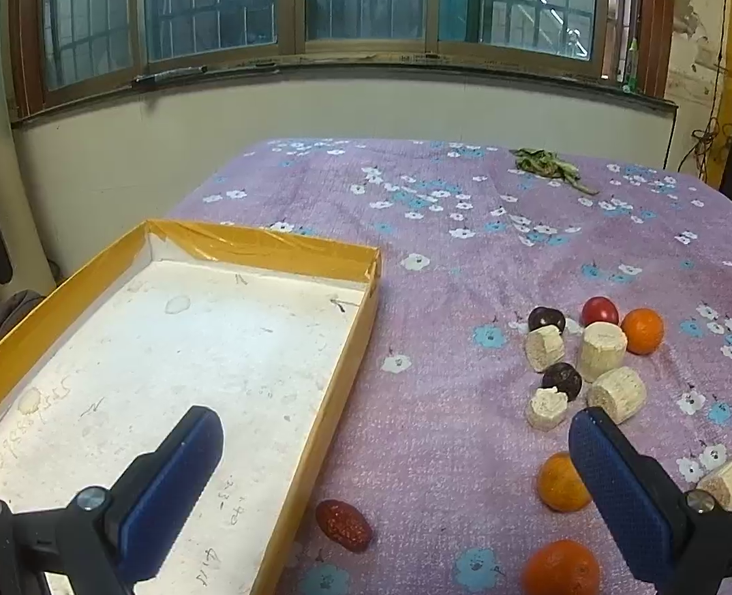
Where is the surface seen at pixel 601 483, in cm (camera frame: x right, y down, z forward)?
(5.6, 4.6, 8.3)

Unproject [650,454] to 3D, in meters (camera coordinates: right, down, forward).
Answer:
(0.167, 0.095, 0.194)

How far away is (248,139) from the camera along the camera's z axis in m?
1.32

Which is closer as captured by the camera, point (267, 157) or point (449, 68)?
point (267, 157)

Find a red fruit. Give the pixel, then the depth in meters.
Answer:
(599, 309), 0.274 meters

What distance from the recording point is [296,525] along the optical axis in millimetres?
160

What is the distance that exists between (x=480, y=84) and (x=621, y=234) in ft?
3.11

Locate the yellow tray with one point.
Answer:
(369, 308)

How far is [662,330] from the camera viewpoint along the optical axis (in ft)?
0.83

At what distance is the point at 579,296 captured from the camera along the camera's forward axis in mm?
322

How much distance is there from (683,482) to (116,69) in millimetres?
1943

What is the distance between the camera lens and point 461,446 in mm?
215

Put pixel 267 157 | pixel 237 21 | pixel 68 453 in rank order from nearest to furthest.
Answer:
pixel 68 453 → pixel 267 157 → pixel 237 21

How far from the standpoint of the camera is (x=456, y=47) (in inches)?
47.16

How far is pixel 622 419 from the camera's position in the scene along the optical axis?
0.681ft

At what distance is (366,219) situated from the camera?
1.468 ft

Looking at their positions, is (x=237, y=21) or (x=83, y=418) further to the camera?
(x=237, y=21)

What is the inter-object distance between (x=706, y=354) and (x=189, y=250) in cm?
45.7

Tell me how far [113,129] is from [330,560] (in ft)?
5.50

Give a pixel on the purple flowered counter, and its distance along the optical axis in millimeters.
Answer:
(469, 240), 406 millimeters

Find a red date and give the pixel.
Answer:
(343, 524)
